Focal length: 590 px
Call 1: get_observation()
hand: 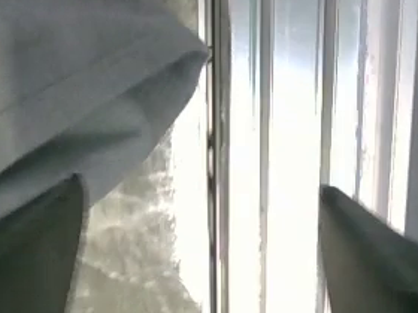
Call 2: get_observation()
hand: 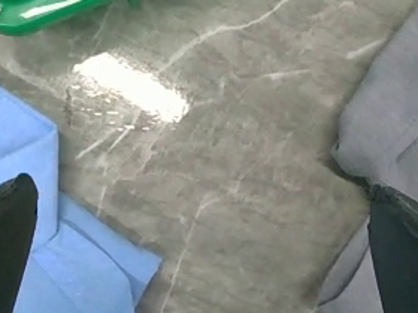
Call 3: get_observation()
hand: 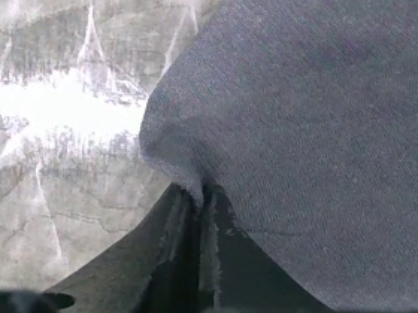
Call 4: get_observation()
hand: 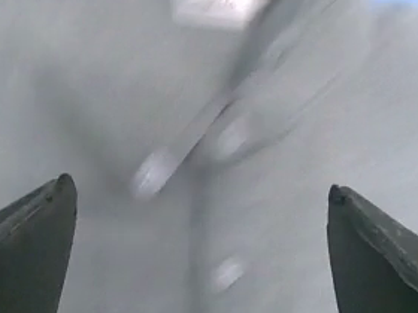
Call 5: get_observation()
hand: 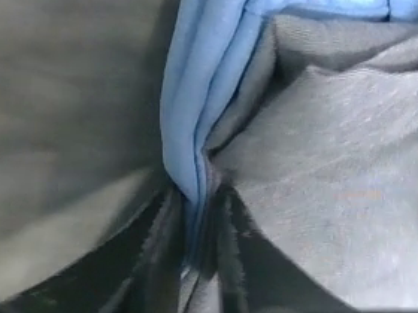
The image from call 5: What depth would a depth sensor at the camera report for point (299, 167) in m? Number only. 0.140
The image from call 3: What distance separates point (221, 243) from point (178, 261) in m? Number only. 0.009
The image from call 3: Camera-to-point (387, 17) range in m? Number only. 0.127
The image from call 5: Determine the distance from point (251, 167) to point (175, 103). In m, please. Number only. 0.024
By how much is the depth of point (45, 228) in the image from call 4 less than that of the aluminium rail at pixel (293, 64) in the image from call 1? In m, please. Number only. 0.123
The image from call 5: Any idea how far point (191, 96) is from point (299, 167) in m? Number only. 0.032
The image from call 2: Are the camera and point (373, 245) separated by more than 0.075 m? Yes
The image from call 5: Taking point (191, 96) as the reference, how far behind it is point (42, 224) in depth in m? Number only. 0.024
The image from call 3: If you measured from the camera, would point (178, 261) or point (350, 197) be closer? point (178, 261)
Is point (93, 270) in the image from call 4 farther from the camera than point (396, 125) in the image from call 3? Yes
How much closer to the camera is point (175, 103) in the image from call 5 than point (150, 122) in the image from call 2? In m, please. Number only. 0.163
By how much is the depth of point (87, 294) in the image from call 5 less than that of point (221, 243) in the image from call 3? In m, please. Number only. 0.022
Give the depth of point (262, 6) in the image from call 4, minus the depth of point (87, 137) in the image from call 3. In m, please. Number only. 0.108
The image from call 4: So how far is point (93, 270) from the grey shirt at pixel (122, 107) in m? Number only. 0.067
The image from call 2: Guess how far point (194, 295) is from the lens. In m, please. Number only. 0.298
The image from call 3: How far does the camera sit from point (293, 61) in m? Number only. 0.134
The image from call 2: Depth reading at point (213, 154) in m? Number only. 0.299
